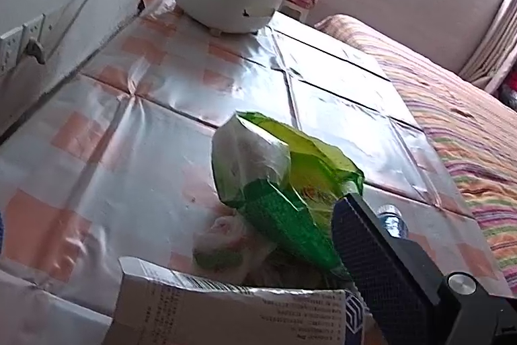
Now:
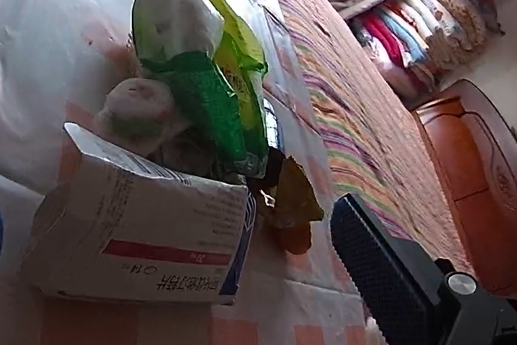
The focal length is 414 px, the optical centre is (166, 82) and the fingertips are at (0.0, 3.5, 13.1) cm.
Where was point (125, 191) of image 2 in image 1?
[172, 303]
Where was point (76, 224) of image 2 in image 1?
[126, 333]
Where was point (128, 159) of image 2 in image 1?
[184, 280]
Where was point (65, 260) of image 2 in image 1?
out of view
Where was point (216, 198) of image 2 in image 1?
[292, 304]
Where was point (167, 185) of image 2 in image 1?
[222, 296]
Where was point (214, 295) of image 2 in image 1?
out of view
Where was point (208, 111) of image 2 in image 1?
[283, 229]
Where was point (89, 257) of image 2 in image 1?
out of view
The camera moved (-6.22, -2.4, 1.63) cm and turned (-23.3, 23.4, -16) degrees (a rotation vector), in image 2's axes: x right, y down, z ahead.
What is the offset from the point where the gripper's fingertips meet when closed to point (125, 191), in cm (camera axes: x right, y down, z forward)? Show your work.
Same point in image 1: (172, 303)
Lens distortion: large, but it mostly cancels out here
Corrected for the turn = (172, 303) rotated by (23.3, -23.4, 16) degrees = (-35, 98)
Parallax in x = -35 - 125 = -160 px
Pixels from centre = -35 - 166 = -201 px
Depth = (focal length × move right - pixels from centre × move ahead) / parallax = (414 × (-6.22) - (-201) × 1.63) / (-160) = (-2575.08 - (-327.63)) / (-160) = -2247.45 / (-160) = 14.0 cm
Right of the camera = (x - centre x) × depth / focal length = (125 - 166) × 14.0 / 414 = -1.4 cm
Down from the camera = (y - centre y) × depth / focal length = (191 - 82) × 14.0 / 414 = 3.7 cm
From the fingertips = (right, down, depth) - fingertips = (-1.4, 3.7, 14.0) - (0.0, 3.5, 13.1) = (-1.4, 0.2, 0.9) cm
Between the fingers? maybe
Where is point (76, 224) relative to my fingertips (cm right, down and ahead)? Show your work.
Same point in image 1: (126, 333)
Lens distortion: large, but it mostly cancels out here
Corrected for the turn = (126, 333) rotated by (23.3, -23.4, 16) degrees = (-91, 117)
Parallax in x = -91 - 76 = -167 px
Pixels from centre = -91 - 166 = -257 px
Depth = (focal length × move right - pixels from centre × move ahead) / parallax = (414 × (-6.22) - (-257) × 1.63) / (-167) = (-2575.08 - (-418.91)) / (-167) = -2156.17 / (-167) = 12.9 cm
Right of the camera ≈ -3.0 cm
Down from the camera ≈ 4.7 cm
From the fingertips = (right, down, depth) - fingertips = (-3.0, 4.7, 12.9) - (0.0, 3.5, 13.1) = (-3.0, 1.2, -0.2) cm
Between the fingers? maybe
